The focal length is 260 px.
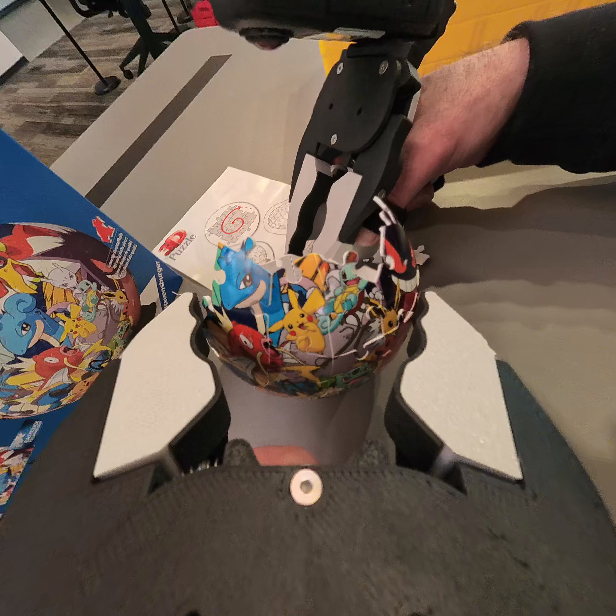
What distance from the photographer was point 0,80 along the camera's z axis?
291.9 cm

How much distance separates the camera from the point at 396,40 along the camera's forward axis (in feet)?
0.433

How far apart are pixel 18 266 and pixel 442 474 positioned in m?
0.221

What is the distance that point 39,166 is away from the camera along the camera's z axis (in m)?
0.149

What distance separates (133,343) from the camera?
0.292ft

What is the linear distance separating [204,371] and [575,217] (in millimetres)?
295

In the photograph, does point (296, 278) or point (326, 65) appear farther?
point (326, 65)

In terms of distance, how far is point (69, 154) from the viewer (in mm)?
434

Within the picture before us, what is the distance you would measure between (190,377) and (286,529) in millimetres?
48

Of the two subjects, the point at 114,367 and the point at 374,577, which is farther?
the point at 114,367

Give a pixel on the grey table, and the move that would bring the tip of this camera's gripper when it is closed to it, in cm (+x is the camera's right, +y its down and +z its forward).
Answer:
(500, 300), offset (14.5, 0.4, 5.2)

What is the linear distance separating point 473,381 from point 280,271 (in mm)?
71

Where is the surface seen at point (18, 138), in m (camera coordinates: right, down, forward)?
(-2.475, -1.451, 2.212)

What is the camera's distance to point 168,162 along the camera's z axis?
14.31 inches

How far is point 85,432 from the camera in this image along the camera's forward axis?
62 millimetres

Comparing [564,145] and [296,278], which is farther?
[564,145]

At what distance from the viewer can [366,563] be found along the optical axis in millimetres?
40

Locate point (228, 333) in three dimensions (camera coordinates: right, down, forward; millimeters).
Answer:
(-33, 11, 108)
